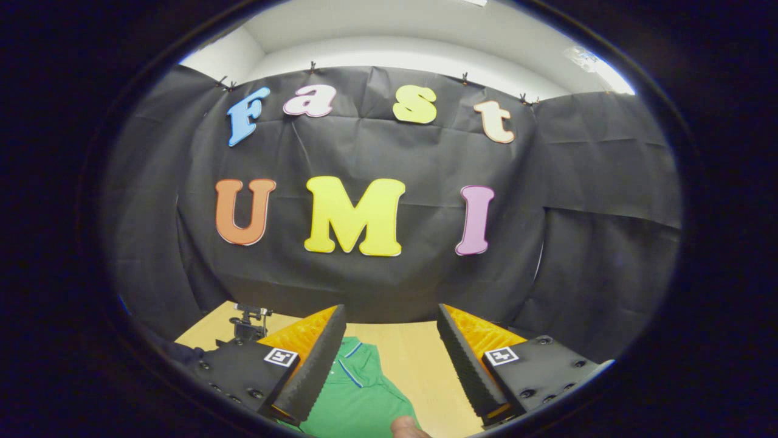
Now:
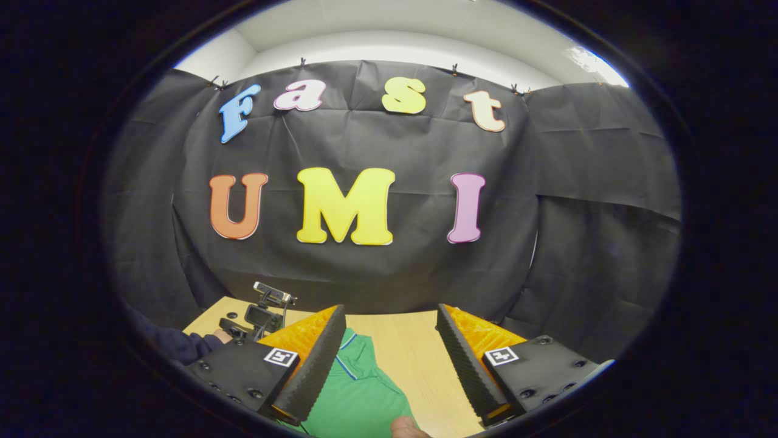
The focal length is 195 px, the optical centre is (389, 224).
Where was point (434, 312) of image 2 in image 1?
[436, 317]
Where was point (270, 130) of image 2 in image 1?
[279, 135]
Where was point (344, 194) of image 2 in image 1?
[353, 204]
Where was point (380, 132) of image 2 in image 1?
[391, 142]
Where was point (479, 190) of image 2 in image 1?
[488, 202]
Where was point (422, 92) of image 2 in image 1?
[432, 102]
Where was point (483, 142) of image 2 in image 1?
[493, 153]
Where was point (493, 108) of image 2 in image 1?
[503, 119]
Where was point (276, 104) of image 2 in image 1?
[285, 109]
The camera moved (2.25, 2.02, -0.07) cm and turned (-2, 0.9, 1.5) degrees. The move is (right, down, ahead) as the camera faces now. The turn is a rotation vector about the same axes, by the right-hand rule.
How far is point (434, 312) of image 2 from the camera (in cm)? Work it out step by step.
Match in image 1: (436, 317)
Lens distortion: too large to triangulate
Depth ~ 76.6 cm
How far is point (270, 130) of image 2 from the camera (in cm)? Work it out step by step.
Match in image 1: (279, 135)
Lens distortion: too large to triangulate
Depth ~ 66.0 cm
